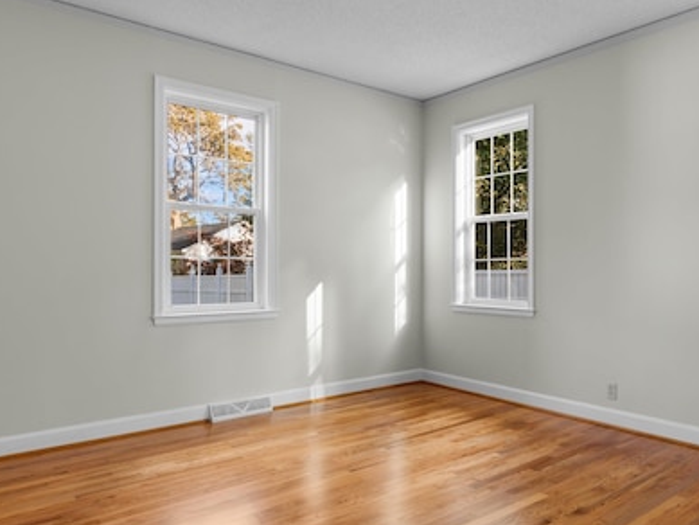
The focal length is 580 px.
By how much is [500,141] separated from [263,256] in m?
2.41

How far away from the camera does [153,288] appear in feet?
14.5

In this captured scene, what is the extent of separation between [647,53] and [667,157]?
2.56 feet

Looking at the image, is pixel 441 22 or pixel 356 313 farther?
pixel 356 313

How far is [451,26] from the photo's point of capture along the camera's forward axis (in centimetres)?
411

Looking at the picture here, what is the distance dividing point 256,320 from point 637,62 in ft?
11.7

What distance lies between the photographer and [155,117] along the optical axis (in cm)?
445

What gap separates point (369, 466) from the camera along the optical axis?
11.4ft

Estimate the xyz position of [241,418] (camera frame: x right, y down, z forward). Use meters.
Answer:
(-0.82, 1.22, 4.67)

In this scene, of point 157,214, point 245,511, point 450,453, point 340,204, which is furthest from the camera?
point 340,204

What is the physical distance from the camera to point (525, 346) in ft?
15.9

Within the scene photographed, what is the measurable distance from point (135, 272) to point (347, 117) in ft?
7.69

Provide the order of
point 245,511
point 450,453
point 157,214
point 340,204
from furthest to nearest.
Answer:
point 340,204 > point 157,214 > point 450,453 > point 245,511

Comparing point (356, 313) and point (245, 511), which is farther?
point (356, 313)

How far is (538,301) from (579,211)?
0.84 m

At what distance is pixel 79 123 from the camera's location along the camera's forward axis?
165 inches

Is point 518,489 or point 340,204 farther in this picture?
point 340,204

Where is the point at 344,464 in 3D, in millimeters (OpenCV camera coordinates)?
(-20, 1223, 3518)

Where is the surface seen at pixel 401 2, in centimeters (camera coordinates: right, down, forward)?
(35, -170, 381)

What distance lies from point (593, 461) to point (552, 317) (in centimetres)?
146

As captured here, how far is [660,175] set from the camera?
12.6 feet

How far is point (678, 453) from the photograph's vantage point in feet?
11.4

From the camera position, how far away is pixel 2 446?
3.86m
